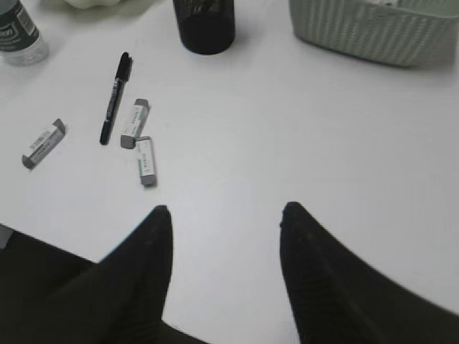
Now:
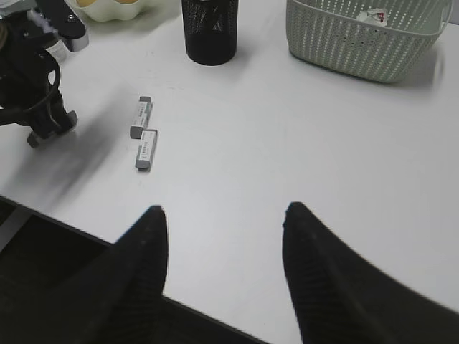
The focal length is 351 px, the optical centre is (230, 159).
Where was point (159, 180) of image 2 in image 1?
[161, 197]
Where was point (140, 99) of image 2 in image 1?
[136, 103]
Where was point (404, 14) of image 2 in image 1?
out of view
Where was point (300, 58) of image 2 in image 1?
[307, 40]
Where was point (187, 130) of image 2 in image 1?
[187, 136]
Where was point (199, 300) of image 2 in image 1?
[211, 331]
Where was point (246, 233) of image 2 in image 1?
[257, 254]
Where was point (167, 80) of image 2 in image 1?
[161, 76]
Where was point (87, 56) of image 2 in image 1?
[72, 52]
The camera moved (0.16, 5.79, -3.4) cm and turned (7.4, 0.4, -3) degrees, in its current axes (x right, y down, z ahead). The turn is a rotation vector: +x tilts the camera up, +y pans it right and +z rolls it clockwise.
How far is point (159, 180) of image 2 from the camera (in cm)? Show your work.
Same point in image 1: (161, 197)
Lens distortion: small
With the camera's turn undone = (161, 197) rotated by (-7.4, -0.4, 3) degrees = (154, 240)
Parallax in y = 240 - 180 = 60 px
Pixels from centre = 240 - 159 = 81 px
Depth = (focal length · move down - pixels from centre · move ahead) / parallax = (351 · 5.79 - 81 · (-3.4)) / 60 = (2032.29 - (-275.4)) / 60 = 2307.69 / 60 = 38.5 cm
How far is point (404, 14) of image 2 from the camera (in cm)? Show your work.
Same point in image 1: out of view, so can't triangulate
Depth by eye ≈ 52.9 cm
